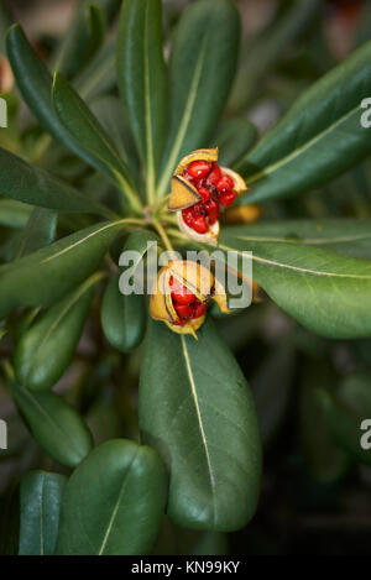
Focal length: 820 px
The depth at the seed pod seen at (203,194) is 0.159 m.
The spot at pixel (204,254) appears at a camera distance of 0.174 m.
Measured from the camera, the spot at pixel (360,314) is 0.148 m away.
